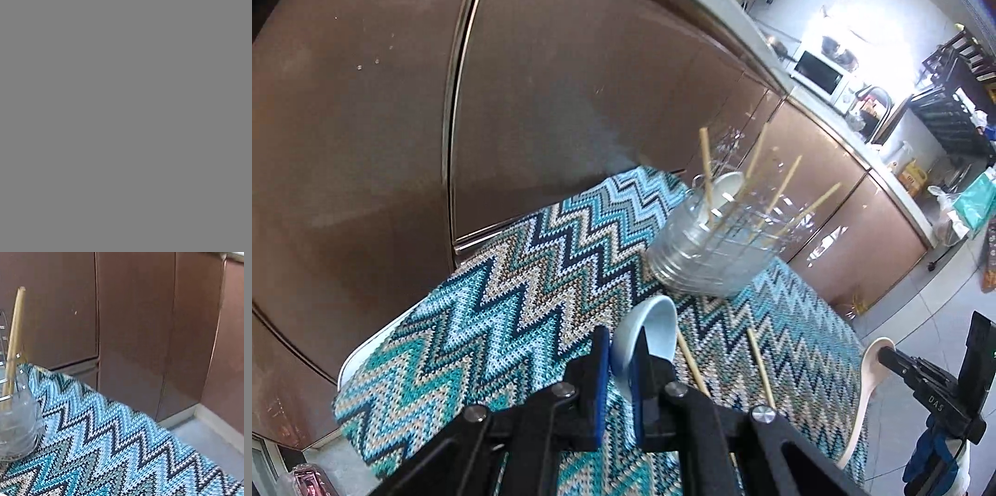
the spot at (186, 415) rearward offset from the spot at (12, 457) - 89.0 cm
the spot at (170, 393) rearward offset from the spot at (120, 308) - 33.0 cm
the spot at (65, 277) rearward offset from the spot at (80, 455) - 21.6 cm
lens-to-spot at (203, 449) distance - 106.9 cm
